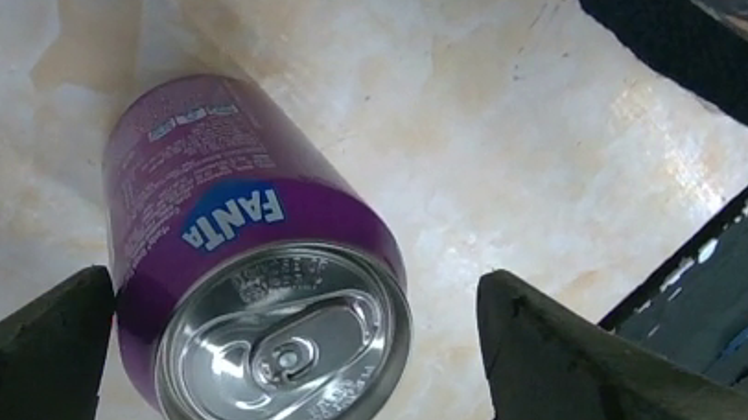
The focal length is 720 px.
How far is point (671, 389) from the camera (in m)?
0.085
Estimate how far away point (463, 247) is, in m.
0.289
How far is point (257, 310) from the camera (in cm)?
13.5
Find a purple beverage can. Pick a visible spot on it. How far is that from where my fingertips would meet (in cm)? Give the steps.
Where the fingertips would meet: pixel (297, 291), depth ≈ 14.9 cm
Purple beverage can: pixel (266, 315), depth ≈ 13.6 cm
Forward = object depth - fingertip depth = 13.6 - 14.9 = -1.3 cm
Right of the fingertips ≈ -0.6 cm
Down from the fingertips ≈ 0.3 cm
Total distance = √(forward² + right² + down²) = √((-1.3)² + (-0.6)² + 0.3²) = 1.5 cm
